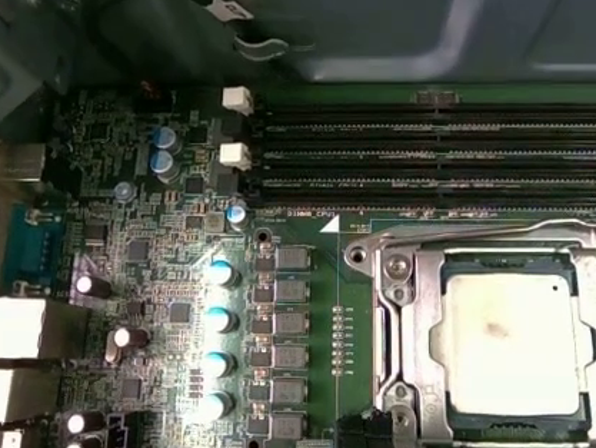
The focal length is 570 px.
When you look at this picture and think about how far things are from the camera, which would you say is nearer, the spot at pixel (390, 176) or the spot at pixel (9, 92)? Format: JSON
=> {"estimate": "spot at pixel (9, 92)"}
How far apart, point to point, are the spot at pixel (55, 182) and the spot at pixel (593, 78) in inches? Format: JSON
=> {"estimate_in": 7.4}
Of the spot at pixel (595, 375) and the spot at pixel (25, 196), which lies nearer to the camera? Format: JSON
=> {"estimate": "spot at pixel (595, 375)"}
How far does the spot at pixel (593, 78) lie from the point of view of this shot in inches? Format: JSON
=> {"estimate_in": 7.6}
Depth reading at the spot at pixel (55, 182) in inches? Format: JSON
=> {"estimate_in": 7.5}
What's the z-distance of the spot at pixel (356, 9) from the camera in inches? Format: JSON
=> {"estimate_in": 6.6}
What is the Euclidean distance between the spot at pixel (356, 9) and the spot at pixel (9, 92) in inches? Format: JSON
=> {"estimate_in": 4.0}
